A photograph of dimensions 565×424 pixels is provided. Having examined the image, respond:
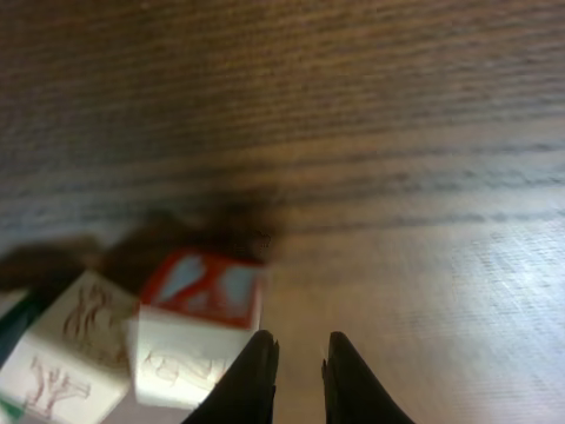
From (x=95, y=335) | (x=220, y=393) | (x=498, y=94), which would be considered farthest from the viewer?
(x=95, y=335)

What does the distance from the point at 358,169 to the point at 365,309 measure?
0.157 feet

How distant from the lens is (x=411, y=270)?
115 millimetres

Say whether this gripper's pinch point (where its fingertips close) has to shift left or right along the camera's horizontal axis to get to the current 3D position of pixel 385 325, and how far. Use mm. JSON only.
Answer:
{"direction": "right", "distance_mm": 31}

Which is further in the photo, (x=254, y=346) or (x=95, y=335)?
(x=95, y=335)

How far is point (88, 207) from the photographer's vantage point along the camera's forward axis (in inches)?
4.63

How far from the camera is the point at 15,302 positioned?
0.415 feet

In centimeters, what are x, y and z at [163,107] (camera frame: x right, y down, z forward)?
(-3.2, -2.8, 10.3)

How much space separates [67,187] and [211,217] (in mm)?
44

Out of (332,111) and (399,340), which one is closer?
(332,111)

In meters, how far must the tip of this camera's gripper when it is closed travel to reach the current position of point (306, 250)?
0.032

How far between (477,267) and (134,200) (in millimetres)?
105

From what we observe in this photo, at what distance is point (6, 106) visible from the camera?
0.351ft

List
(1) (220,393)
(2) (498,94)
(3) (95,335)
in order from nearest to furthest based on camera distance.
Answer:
(1) (220,393)
(2) (498,94)
(3) (95,335)

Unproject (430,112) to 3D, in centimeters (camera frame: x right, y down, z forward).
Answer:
(3.8, -2.5, 9.6)

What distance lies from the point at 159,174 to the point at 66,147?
0.089 ft

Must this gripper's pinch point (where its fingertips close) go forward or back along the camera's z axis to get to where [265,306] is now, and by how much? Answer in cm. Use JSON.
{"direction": "forward", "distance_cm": 3.2}

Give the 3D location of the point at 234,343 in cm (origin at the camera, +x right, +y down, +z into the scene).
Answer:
(-1.2, 3.4, 9.9)

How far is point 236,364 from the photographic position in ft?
0.244

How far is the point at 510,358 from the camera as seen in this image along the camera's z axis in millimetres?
126

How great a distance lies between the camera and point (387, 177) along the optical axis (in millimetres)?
104

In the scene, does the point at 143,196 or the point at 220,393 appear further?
the point at 143,196

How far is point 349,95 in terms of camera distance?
96mm

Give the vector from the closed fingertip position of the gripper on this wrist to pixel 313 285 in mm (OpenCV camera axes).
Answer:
(6, -11, 26)

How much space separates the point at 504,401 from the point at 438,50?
124 millimetres

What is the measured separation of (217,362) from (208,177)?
0.164 feet

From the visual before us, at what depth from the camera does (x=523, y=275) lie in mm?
112
